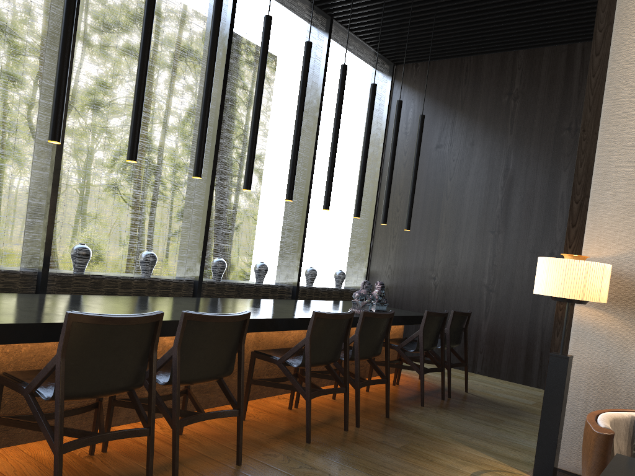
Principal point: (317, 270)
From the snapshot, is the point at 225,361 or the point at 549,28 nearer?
the point at 225,361

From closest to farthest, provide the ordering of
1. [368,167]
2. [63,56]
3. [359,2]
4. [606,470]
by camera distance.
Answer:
[606,470] < [63,56] < [359,2] < [368,167]

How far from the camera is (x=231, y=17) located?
5.19m

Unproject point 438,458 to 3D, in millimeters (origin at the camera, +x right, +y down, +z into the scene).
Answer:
(757, 1183, 3446)

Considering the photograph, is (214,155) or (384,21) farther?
(384,21)

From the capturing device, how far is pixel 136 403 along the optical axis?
258 centimetres

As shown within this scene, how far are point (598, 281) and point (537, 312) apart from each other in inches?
141

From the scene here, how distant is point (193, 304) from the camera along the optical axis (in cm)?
404

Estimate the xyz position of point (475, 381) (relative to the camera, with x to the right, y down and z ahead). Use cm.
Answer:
(178, 125, 618)

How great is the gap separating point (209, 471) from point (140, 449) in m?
0.45

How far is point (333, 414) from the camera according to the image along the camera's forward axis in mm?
4128

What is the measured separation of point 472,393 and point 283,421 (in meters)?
2.49

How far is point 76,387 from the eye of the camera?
2271mm

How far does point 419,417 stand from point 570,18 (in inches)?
172

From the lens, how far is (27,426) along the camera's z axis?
7.84ft

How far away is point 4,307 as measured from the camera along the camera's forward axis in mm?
2831

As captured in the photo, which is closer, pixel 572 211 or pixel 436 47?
pixel 572 211

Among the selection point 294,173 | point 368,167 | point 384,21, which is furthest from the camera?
point 368,167

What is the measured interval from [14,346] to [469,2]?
5279mm

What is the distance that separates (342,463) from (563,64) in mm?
5374

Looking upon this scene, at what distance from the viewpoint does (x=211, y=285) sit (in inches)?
215

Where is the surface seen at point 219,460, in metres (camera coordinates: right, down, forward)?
(-0.53, 1.03, 2.97)

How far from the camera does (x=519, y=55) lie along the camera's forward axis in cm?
657
